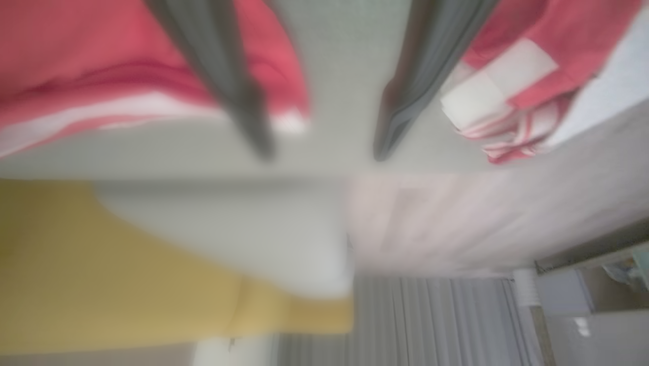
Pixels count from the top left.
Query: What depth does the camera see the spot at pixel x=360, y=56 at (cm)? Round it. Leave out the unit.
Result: 18
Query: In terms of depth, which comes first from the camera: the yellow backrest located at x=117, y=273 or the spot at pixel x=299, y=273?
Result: yellow backrest located at x=117, y=273
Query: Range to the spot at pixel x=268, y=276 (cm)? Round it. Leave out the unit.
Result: 124
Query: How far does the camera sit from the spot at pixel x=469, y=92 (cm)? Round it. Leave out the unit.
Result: 17
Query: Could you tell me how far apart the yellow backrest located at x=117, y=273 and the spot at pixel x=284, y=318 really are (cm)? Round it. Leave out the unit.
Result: 194
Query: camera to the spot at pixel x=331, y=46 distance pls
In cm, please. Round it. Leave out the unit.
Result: 17
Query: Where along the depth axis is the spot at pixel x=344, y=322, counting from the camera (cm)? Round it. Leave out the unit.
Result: 256
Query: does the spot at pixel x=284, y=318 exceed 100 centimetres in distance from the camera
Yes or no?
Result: yes
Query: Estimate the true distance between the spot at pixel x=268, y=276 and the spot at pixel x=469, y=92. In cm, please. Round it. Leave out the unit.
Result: 128
